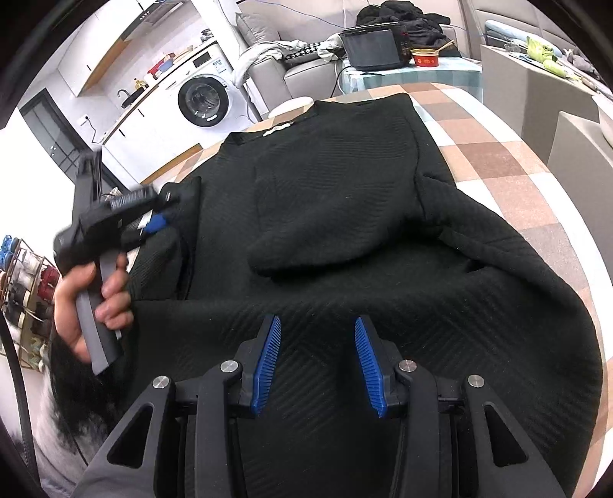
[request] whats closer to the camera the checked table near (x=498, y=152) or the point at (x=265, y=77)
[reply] checked table near (x=498, y=152)
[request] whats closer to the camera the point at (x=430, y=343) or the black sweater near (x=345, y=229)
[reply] point at (x=430, y=343)
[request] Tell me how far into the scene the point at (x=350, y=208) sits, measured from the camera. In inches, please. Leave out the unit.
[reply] 7.5
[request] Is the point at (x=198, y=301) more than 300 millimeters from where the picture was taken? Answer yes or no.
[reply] no
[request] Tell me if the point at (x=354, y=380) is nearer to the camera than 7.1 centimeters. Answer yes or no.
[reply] no
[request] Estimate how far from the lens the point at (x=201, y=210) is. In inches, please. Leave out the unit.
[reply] 12.7
